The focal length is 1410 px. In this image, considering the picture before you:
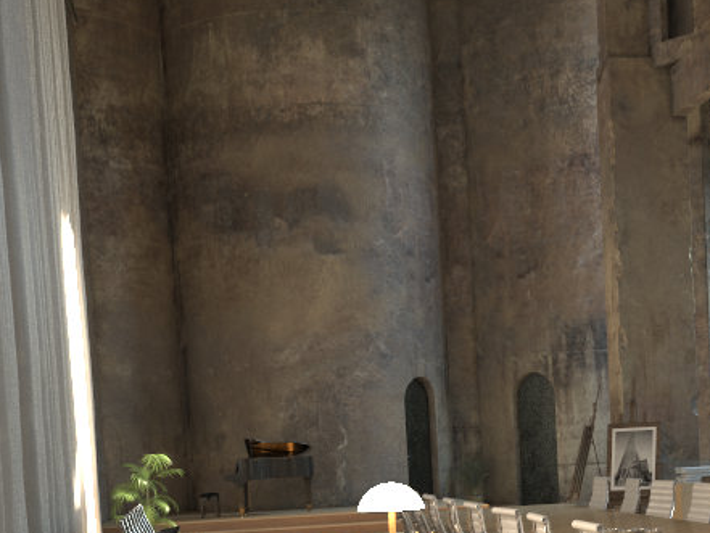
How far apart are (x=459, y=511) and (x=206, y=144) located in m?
14.5

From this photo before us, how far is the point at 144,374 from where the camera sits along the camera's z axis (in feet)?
84.6

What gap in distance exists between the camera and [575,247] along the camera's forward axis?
2631 centimetres

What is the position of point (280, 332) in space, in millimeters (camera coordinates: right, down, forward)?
(-1301, 1169, 25487)

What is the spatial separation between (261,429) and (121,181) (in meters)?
4.92

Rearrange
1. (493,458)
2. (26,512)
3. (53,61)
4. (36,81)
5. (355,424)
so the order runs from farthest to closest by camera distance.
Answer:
1. (493,458)
2. (355,424)
3. (53,61)
4. (36,81)
5. (26,512)

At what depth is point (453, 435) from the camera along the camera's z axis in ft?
90.1

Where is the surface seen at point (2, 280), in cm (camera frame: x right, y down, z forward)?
(-281, 15, 1191)

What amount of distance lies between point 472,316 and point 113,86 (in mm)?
7678

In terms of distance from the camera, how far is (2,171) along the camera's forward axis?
1383 cm

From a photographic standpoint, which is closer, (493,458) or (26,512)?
(26,512)

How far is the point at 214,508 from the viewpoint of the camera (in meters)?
25.9

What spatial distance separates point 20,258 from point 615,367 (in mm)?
8980

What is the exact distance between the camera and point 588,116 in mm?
26540

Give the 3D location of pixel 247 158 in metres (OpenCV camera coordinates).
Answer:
(-1.85, -1.81, 25.97)

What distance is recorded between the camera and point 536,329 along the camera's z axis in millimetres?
26465

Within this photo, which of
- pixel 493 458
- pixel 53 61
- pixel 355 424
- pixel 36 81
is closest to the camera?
pixel 36 81

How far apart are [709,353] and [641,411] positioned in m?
1.85

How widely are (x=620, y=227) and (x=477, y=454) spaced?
899cm

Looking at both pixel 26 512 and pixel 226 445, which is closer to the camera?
pixel 26 512

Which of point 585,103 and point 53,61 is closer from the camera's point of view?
point 53,61

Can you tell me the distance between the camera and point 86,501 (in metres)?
18.1

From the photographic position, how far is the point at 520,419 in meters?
26.7
